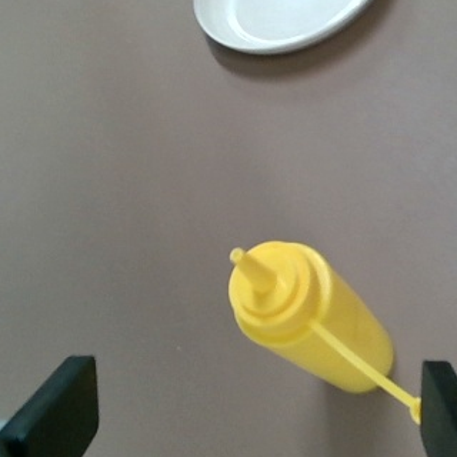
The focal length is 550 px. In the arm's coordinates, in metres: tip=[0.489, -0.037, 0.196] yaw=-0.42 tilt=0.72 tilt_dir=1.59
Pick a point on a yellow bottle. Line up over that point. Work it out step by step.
Yellow bottle: at (294, 307)
Where the gripper would land: (398, 425)
Gap right in the picture ≈ -0.009 m
Gap up in the picture ≈ 0.033 m
Picture right, in the arm's axes = (cos(yaw), sin(yaw)) = (cos(-0.42), sin(-0.42)) = (0.913, -0.408)
Picture up, in the arm's axes = (-sin(yaw), cos(yaw)) = (0.408, 0.913)
Move = gap right * picture right + gap up * picture up = -0.009 * (0.913, -0.408) + 0.033 * (0.408, 0.913) = (0.005, 0.034) m
Goal = tip + move = (0.489, -0.037) + (0.005, 0.034) = (0.494, -0.003) m
Length of the move = sqrt(0.005^2 + 0.034^2) = 0.034 m
Lined up before moving (within 0.02 m)? 0.034 >= 0.02, so no
